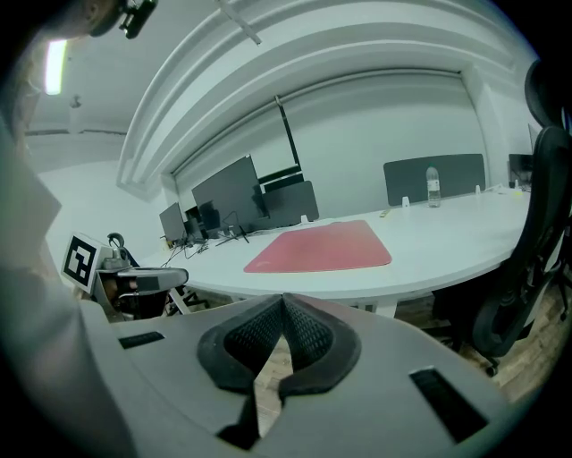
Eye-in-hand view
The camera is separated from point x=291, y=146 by 99.6 cm.
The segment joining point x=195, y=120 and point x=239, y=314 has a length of 170.8 cm.
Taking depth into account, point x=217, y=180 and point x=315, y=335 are 91.7 cm apart.
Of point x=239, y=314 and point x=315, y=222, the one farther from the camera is point x=315, y=222.
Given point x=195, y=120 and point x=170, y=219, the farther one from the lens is point x=170, y=219.
